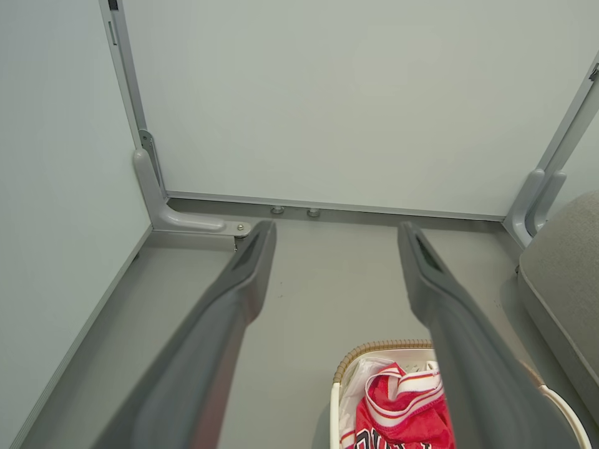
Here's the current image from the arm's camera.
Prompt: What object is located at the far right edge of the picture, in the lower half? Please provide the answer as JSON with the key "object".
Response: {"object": "grey upholstered piece of furniture"}

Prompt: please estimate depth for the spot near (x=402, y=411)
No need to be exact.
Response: About 380 millimetres.

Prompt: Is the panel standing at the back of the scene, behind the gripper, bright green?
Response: No, it is white.

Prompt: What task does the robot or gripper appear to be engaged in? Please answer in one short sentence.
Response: The gripper appears to be handling laundry, with its open jaws near a basket containing clothing.

